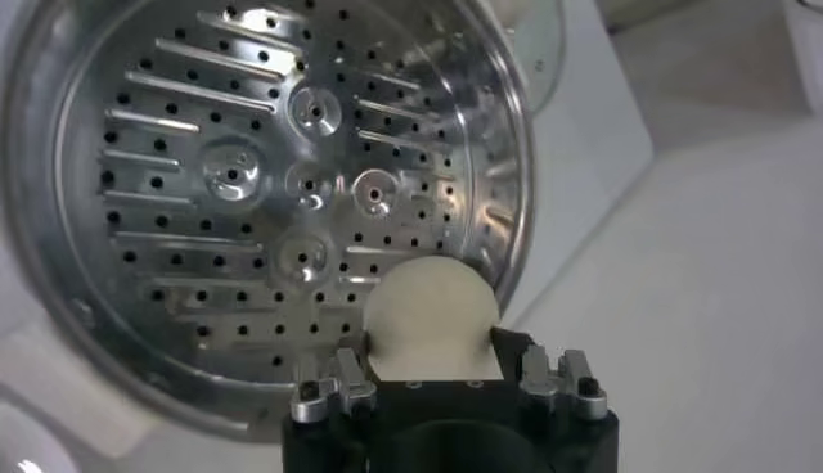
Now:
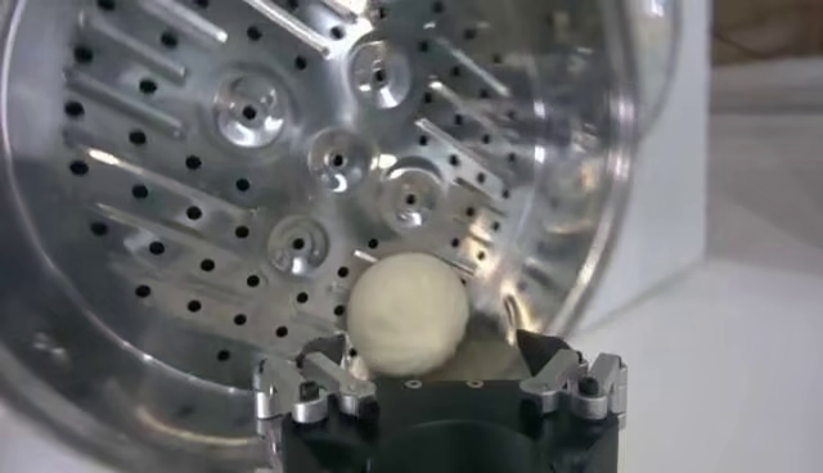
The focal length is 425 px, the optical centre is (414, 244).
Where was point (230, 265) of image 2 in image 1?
[258, 290]
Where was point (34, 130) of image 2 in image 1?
[93, 241]
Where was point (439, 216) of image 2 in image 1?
[401, 199]
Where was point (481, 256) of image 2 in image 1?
[446, 217]
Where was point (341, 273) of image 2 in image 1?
[342, 268]
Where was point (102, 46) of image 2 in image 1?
[117, 166]
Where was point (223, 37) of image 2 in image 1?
[196, 129]
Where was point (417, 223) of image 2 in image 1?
[386, 210]
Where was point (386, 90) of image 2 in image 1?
[324, 120]
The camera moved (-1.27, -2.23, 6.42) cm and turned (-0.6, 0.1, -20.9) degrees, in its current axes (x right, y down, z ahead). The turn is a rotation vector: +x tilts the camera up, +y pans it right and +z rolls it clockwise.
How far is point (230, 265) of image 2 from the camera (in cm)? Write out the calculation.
Match in image 1: (258, 290)
Lens distortion: small
Without the rotation = (258, 290) rotated by (0.6, -0.1, 20.9) degrees = (252, 227)
Disparity in y = 227 - 265 = -38 px
Pixels from centre = 227 - 244 = -17 px
Depth = (focal length × move down - pixels from centre × move ahead) / disparity = (425 × (-2.23) - (-17) × 6.42) / (-38) = (-947.75 - (-109.14)) / (-38) = -838.61 / (-38) = 22.1 cm
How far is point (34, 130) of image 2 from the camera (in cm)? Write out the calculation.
Match in image 1: (93, 241)
Lens distortion: small
Without the rotation = (93, 241) rotated by (0.6, -0.1, 20.9) degrees = (114, 122)
Disparity in x = 114 - 34 = 80 px
Pixels from centre = 114 - 414 = -300 px
Depth = (focal length × move right - pixels from centre × move ahead) / disparity = (425 × (-1.27) - (-300) × 6.42) / 80 = (-539.75 - (-1926)) / 80 = 1386.25 / 80 = 17.3 cm
